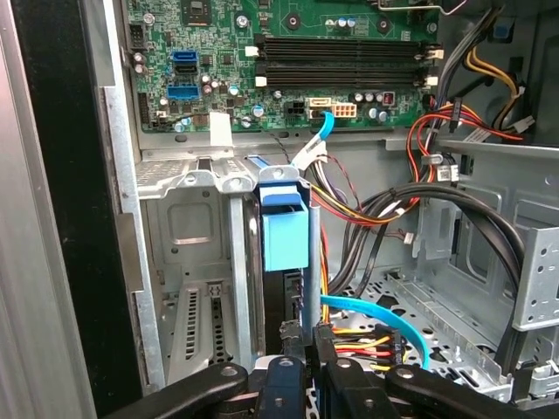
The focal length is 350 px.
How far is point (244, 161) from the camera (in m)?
0.239
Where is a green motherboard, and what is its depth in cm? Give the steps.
Location: (355, 61)
Opposite edges: (134, 66), (429, 66)
Apparent size = 429 - 134 = 295 px
Physical size ~ 23.8 cm
Depth = focal length * physical size / apparent size = 350 * 23.8 / 295 = 28.2 cm
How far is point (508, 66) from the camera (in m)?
0.329
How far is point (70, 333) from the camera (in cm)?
31.4
